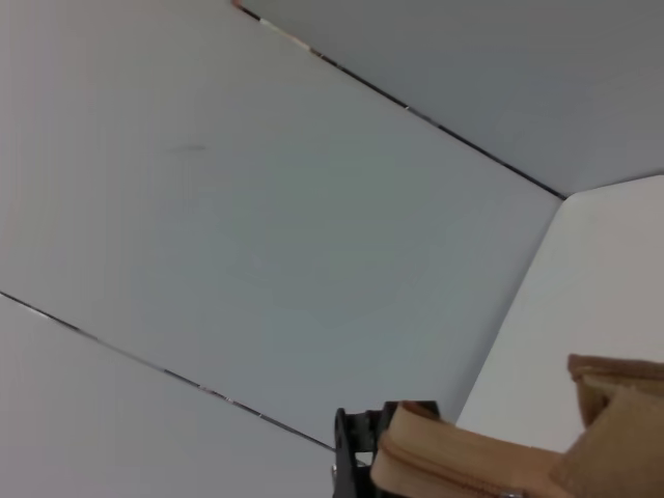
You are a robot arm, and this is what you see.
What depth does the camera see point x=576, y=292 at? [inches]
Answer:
approx. 26.0 in
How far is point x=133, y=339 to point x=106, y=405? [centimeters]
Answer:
approx. 7.6 cm
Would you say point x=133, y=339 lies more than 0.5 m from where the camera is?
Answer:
yep
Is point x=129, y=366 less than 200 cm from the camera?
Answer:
yep
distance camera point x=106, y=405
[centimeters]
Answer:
approx. 69.5 cm
